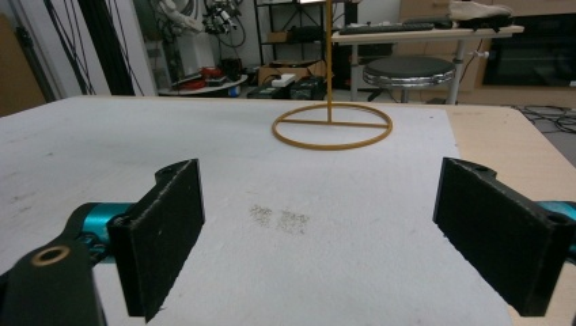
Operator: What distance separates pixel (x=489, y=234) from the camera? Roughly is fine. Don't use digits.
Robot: Three inches
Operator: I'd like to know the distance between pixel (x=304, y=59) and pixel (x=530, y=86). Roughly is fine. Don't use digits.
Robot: Seventy-nine inches
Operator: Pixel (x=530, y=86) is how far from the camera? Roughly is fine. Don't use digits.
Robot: Eighty-four inches
